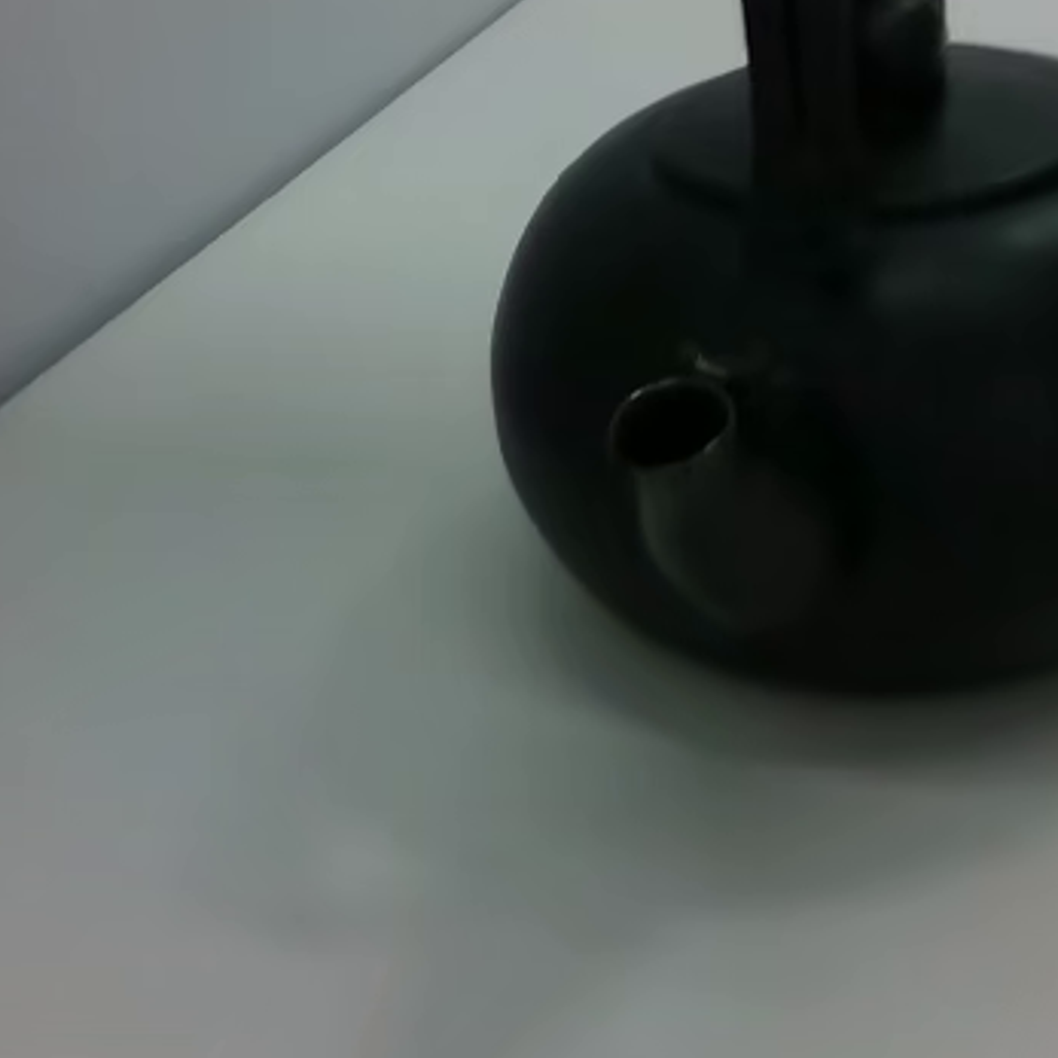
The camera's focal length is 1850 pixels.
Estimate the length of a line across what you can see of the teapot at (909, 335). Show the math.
Physical size ≈ 11.4 cm
Edges: (739, 676), (1047, 59)
Size in the image = sqrt((1047 - 739)^2 + (676 - 59)^2) = 690 px
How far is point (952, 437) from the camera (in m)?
0.272
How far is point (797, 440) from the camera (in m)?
0.270
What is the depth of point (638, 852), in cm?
29.1
